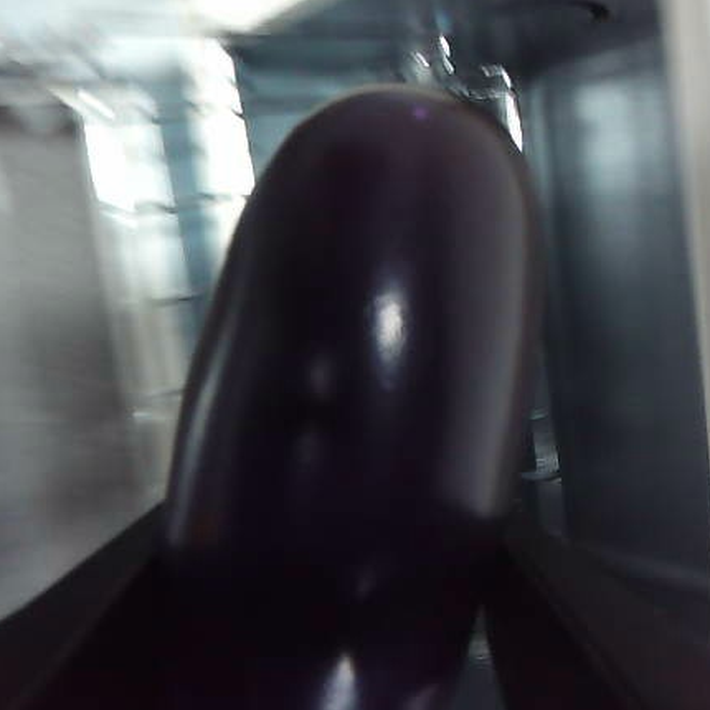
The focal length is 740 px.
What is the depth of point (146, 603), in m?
0.096
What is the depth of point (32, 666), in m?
0.074
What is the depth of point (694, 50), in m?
0.119
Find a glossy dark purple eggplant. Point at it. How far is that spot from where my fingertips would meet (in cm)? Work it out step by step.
Where the fingertips would meet: pixel (329, 516), depth: about 12.3 cm
Glossy dark purple eggplant: pixel (340, 492), depth: about 7.9 cm
Ahead = object depth - fingertip depth = 7.9 - 12.3 = -4.4 cm
Right of the fingertips: about 0.1 cm
Down from the fingertips: about -1.3 cm
Total distance = sqrt(ahead^2 + right^2 + down^2) = sqrt((-4.4)^2 + 0.1^2 + (-1.3)^2) = 4.6 cm
